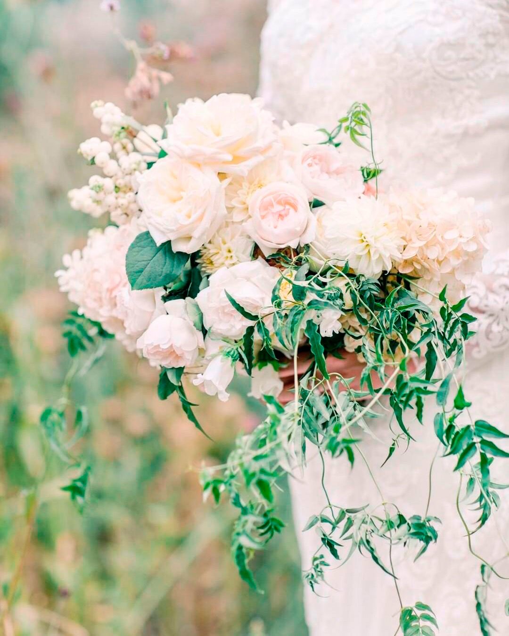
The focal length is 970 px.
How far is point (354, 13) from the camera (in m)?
1.056
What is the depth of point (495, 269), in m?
0.952
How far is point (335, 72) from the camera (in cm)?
104.6
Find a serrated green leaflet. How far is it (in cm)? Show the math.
Pixel: (152, 263)
Edges: (125, 262), (185, 264)
Apparent size = √((185 − 125)² + (264 − 262)²) = 60 px
Physical size ≈ 5.0 cm
Distance from the camera = focal length × physical size / apparent size = 970 × 5.0 / 60 = 80.8 cm
